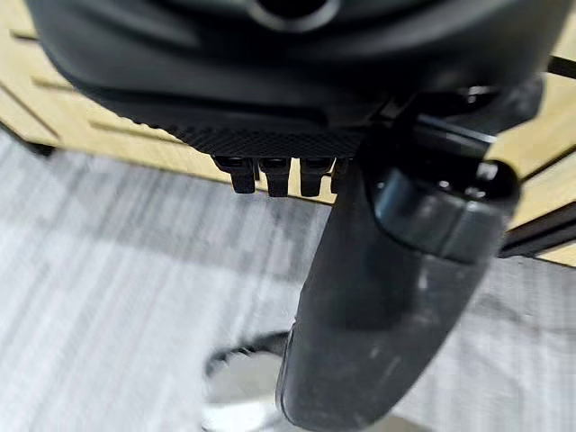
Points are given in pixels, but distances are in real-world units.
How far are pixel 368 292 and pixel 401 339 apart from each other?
1.5 cm

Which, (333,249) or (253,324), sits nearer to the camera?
(333,249)

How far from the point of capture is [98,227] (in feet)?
2.08

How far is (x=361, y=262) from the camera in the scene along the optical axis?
0.06 metres

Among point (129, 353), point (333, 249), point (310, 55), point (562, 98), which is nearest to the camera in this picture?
point (310, 55)

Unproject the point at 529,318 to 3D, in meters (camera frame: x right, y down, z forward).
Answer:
(0.547, 0.220, 0.656)

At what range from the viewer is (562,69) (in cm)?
26.0

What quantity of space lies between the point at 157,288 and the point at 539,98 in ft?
2.21

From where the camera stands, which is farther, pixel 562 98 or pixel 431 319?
pixel 562 98

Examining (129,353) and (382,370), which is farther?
(129,353)

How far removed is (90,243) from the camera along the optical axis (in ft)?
2.03

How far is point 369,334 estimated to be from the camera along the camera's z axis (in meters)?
0.07

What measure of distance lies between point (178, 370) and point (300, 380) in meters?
0.57

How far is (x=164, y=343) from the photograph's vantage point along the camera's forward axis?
55.8 cm

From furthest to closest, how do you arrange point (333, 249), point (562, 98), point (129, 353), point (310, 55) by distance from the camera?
point (129, 353) → point (562, 98) → point (333, 249) → point (310, 55)

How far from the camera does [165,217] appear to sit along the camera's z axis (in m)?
0.66

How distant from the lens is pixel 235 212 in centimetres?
67.3

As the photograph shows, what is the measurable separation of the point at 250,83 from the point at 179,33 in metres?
0.01

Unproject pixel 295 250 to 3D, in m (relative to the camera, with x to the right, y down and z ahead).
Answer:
(-0.015, 0.058, 0.654)

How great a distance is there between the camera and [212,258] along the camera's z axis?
63.0cm

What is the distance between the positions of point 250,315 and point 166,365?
186mm

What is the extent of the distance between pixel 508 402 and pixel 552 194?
1.491 ft

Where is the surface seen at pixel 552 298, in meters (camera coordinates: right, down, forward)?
(0.625, 0.180, 0.681)
